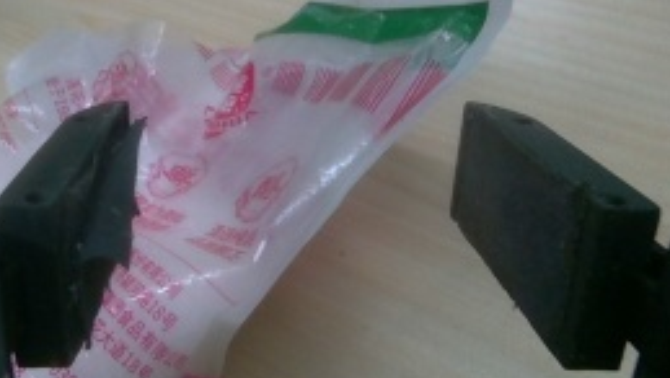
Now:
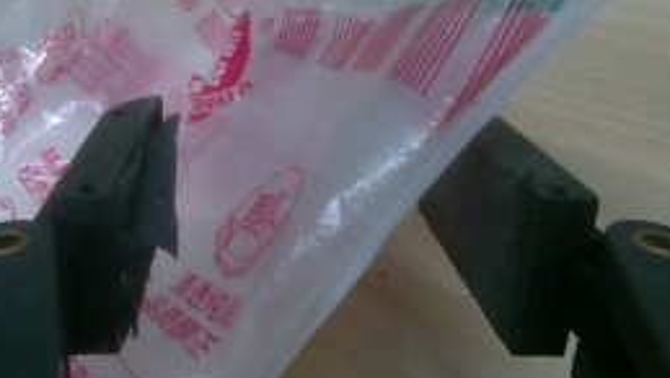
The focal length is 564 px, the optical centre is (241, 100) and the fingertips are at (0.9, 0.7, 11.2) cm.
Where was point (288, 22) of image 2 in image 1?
[282, 70]
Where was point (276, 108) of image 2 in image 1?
[275, 127]
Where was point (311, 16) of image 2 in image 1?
[299, 67]
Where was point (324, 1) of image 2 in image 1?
[308, 57]
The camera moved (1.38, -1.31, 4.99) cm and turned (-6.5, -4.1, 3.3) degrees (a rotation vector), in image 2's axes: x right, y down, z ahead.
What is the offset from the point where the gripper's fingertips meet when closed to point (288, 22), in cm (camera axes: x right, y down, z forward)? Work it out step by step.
Match in image 1: (282, 70)
Lens distortion: small
Without the rotation = (282, 70) rotated by (6.5, 4.1, -3.3) degrees = (320, 1)
Parallax in x = 320 - 288 = 32 px
Pixels from centre = 320 - 241 = 79 px
Depth = (focal length × move right - pixels from centre × move ahead) / parallax = (564 × 1.38 - 79 × 4.99) / 32 = (778.32 - 394.21) / 32 = 384.11 / 32 = 12.0 cm
Right of the camera = (x - centre x) × depth / focal length = (288 - 241) × 12.0 / 564 = 1.0 cm
Down from the camera = (y - centre y) × depth / focal length = (22 - 100) × 12.0 / 564 = -1.7 cm
From the fingertips = (right, down, depth) - fingertips = (1.0, -1.7, 12.0) - (0.9, 0.7, 11.2) = (0.1, -2.4, 0.8) cm
Between the fingers? no
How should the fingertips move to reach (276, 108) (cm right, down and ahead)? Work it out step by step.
Match in image 1: (275, 127)
Lens distortion: small
Without the rotation = (275, 127) rotated by (6.5, 4.1, -3.3) degrees = (316, 60)
Parallax in y = 60 - 108 = -48 px
Pixels from centre = 60 - 100 = -40 px
Depth = (focal length × move down - pixels from centre × move ahead) / parallax = (564 × (-1.31) - (-40) × 4.99) / (-48) = (-738.84 - (-199.6)) / (-48) = -539.24 / (-48) = 11.2 cm
Right of the camera = (x - centre x) × depth / focal length = (276 - 241) × 11.2 / 564 = 0.7 cm
Down from the camera = (y - centre y) × depth / focal length = (108 - 100) × 11.2 / 564 = 0.2 cm
From the fingertips = (right, down, depth) - fingertips = (0.7, 0.2, 11.2) - (0.9, 0.7, 11.2) = (-0.2, -0.5, 0.0) cm
Between the fingers? yes
